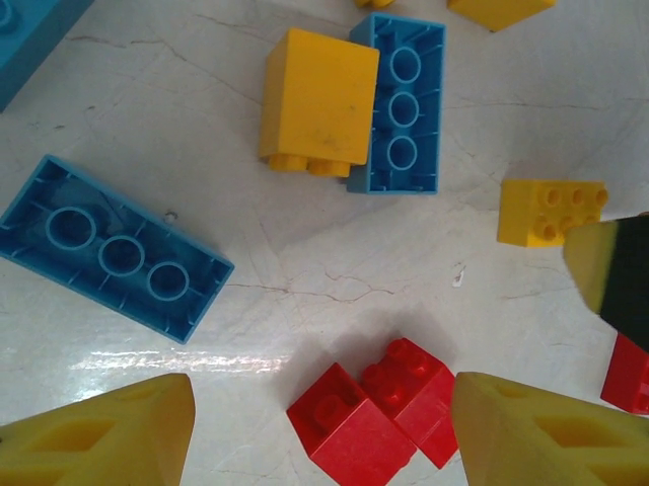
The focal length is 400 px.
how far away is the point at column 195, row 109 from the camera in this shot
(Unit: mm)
roughly 144 millimetres

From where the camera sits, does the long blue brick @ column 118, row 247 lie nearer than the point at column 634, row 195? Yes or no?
yes

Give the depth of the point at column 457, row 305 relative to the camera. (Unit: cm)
roughly 20.0 centimetres

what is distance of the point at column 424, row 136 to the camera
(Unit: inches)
roughly 6.2 inches

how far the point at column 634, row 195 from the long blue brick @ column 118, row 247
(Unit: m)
roughly 0.275 metres

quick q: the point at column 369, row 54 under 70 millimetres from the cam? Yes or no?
no

